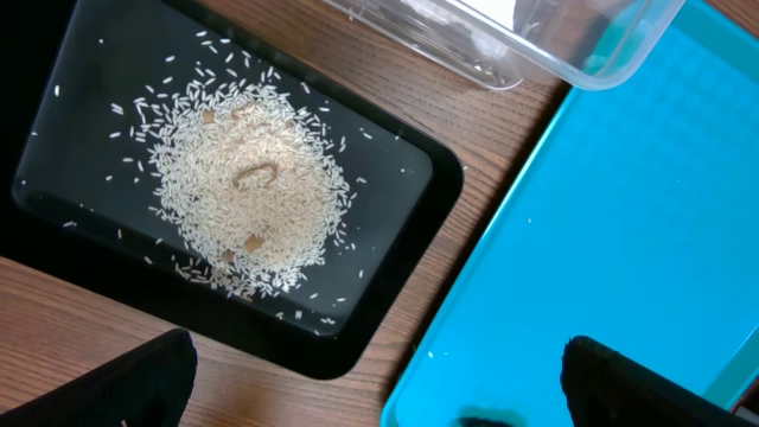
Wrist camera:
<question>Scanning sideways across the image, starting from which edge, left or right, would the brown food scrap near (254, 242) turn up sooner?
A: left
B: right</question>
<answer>A</answer>
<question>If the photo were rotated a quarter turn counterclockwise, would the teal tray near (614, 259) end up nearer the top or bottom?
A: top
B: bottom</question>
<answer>A</answer>
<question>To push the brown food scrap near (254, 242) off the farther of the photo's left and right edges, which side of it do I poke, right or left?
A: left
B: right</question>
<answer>A</answer>
